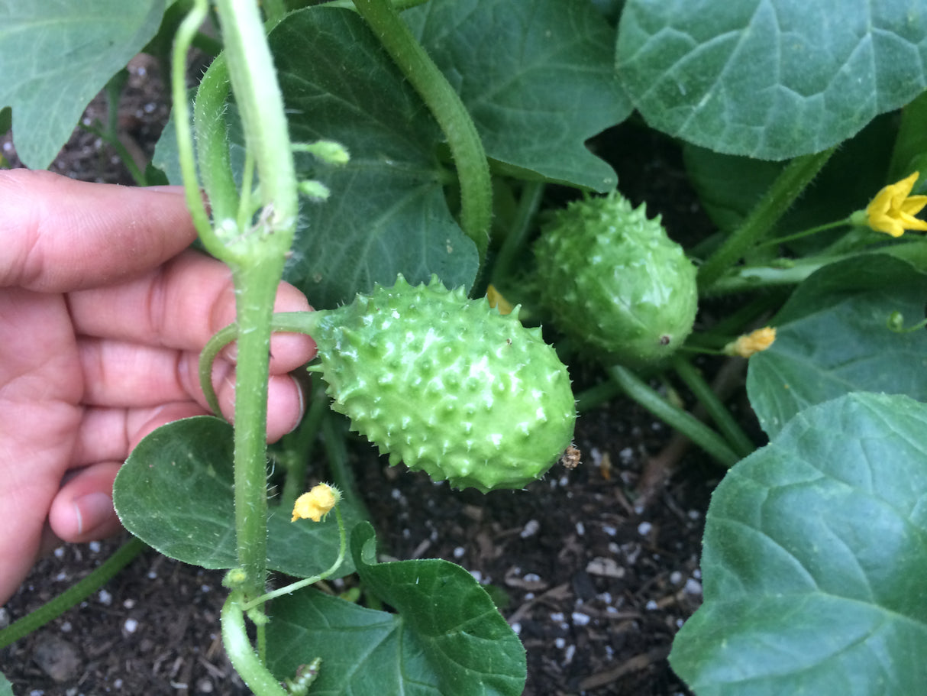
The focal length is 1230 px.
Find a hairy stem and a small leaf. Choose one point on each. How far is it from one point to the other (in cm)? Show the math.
Hairy stem: pixel (763, 216), depth ≈ 26.5 cm
Small leaf: pixel (204, 503), depth ≈ 24.1 cm
Difference across the image ≈ 12.9 cm
Depth difference = 26.5 − 24.1 = 2.4 cm
Distance = √(difference across the image² + depth difference²) = √(12.9² + 2.4²) = 13.1 cm
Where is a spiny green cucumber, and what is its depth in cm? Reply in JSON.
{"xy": [440, 381], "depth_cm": 21.1}
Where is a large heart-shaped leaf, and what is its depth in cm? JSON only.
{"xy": [378, 169], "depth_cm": 25.8}
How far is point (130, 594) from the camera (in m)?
0.292
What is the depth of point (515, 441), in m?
0.211
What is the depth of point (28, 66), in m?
0.257
